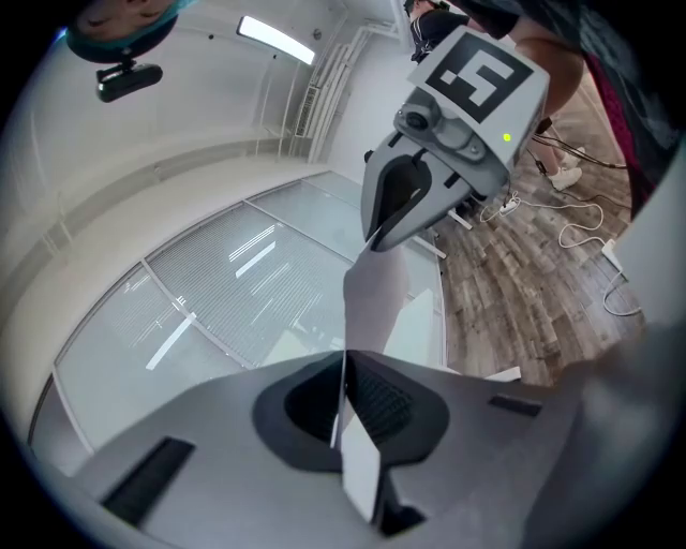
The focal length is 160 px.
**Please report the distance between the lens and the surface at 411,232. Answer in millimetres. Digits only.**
126

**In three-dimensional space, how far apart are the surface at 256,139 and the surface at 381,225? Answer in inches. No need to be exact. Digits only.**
105

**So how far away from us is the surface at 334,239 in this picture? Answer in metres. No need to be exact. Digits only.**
1.38

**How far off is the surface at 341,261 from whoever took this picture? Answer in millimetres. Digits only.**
1269

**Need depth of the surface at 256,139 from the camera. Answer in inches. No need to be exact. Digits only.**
66

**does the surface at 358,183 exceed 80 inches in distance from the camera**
yes

